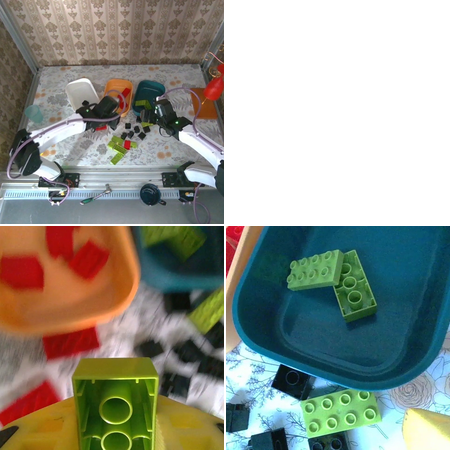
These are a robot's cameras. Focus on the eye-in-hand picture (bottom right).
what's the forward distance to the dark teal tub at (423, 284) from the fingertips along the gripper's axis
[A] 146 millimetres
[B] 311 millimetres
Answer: A
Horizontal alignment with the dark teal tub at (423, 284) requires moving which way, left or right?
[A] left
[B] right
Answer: B
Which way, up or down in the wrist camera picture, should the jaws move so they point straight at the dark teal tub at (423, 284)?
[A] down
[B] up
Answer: B
